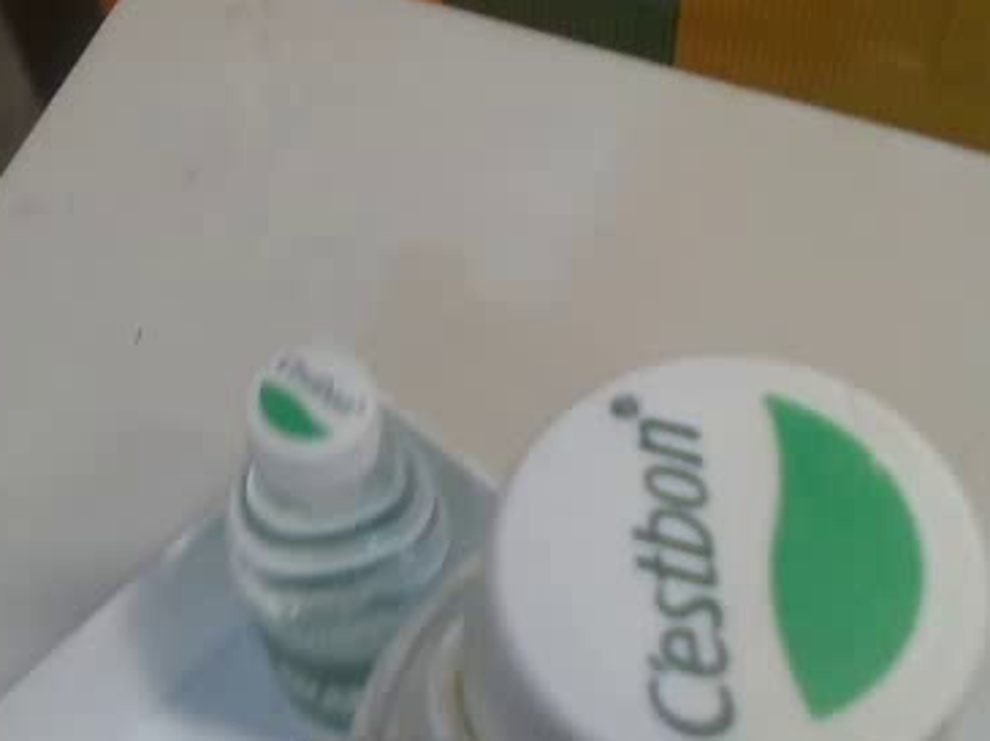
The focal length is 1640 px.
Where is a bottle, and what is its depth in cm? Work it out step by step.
Location: (337, 527)
Opposite edges: (235, 577), (432, 486)
Size in pixels = sqrt((432 - 235)**2 + (577 - 486)**2) = 217 px
True size ~ 5.9 cm
Distance from the camera = focal length * true size / size in pixels = 1640 * 5.9 / 217 = 44.6 cm
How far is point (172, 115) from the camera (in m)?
0.671
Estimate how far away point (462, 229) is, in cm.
62.7
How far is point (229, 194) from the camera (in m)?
0.650
